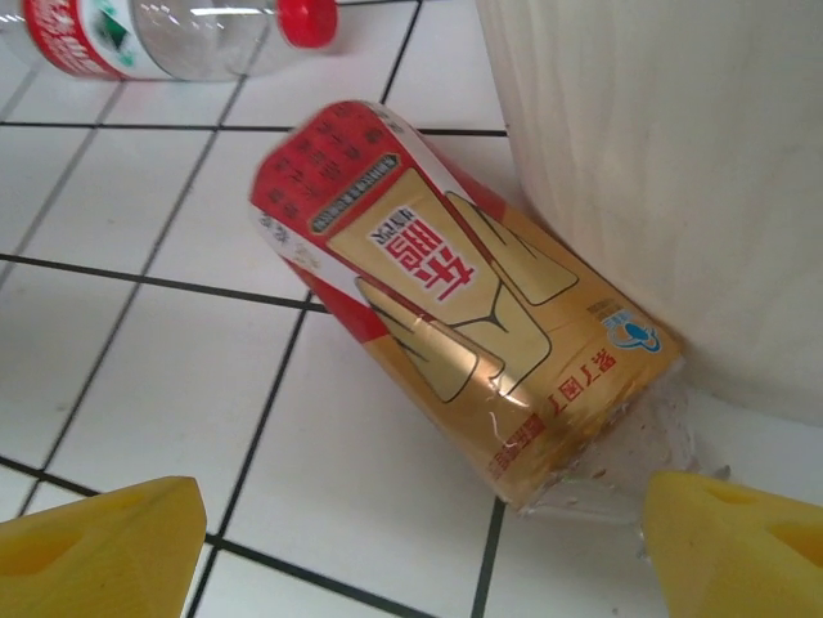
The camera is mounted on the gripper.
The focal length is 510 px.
> If you traced a finger across the picture starting from its left side, would it hit the red cap at (306, 19) after the bottle at (104, 39)? Answer in JSON.
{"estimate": "yes"}
> In image pixel coordinates, with x growing rightward, does the bottle at (104, 39) have a larger x value than the red cap at (306, 19)? Answer in JSON.
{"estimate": "no"}
